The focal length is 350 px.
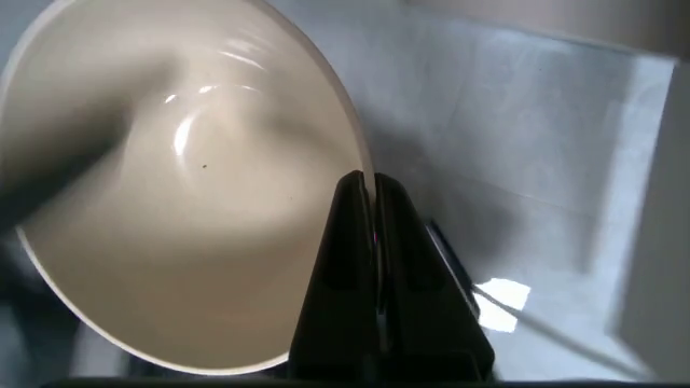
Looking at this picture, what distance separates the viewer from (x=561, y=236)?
64.3 cm

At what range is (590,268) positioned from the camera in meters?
0.64

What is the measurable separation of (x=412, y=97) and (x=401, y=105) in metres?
0.03

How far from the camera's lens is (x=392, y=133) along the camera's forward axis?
704 mm

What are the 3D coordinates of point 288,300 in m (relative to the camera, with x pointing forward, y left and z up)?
(0.165, 0.026, -0.050)

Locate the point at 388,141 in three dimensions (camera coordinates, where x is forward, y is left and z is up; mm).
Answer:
(709, -90, 104)

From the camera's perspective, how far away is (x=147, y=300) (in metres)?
0.17

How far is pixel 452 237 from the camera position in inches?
27.61

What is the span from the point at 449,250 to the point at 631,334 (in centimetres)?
29.2

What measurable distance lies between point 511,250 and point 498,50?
1.216 ft

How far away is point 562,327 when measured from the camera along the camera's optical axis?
2.165 ft

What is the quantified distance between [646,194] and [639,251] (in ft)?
0.27

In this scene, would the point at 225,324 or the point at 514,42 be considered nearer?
the point at 225,324

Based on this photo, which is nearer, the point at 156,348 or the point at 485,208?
the point at 156,348

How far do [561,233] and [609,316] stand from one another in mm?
171

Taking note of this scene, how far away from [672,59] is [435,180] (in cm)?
37.8

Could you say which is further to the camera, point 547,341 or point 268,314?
point 547,341

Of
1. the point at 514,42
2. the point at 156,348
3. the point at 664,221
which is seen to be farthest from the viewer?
the point at 514,42

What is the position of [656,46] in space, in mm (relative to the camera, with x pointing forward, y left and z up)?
(473, -419, 197)

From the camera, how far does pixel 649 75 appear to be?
0.58m

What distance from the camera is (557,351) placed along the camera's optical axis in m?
0.67

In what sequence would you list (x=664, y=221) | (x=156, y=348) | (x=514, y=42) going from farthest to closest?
1. (x=514, y=42)
2. (x=664, y=221)
3. (x=156, y=348)

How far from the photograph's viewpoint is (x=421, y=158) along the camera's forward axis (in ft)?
2.29
